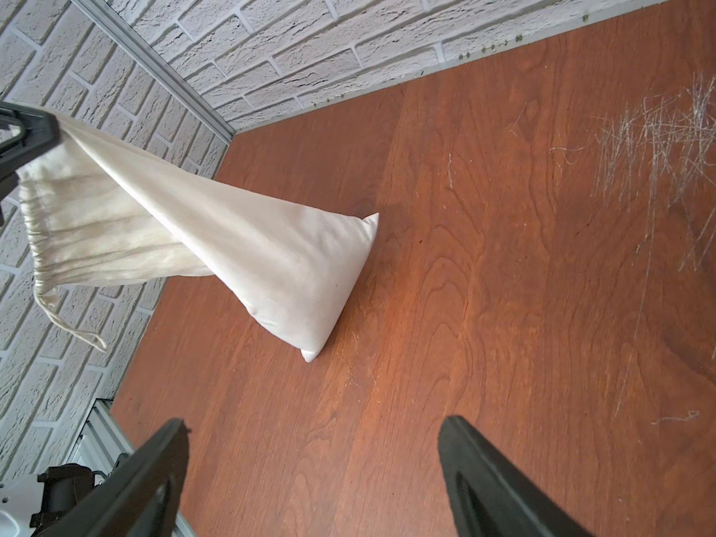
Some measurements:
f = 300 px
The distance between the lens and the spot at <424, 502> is 29.0 centimetres.
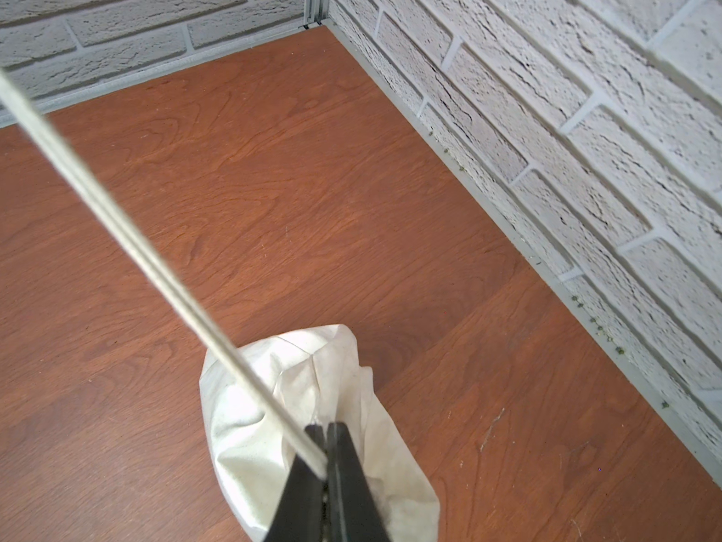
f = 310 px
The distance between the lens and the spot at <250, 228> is 37.3 centimetres.
